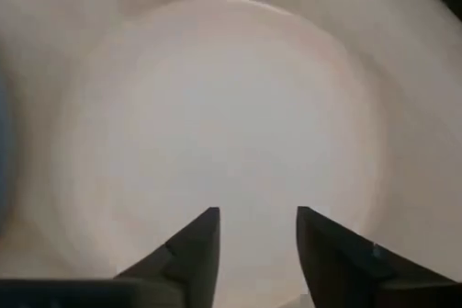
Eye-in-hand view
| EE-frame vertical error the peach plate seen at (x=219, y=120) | up 1.6 centimetres |
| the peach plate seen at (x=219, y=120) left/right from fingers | left 1.6 centimetres |
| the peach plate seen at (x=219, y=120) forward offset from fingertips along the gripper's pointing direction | 9.6 centimetres |
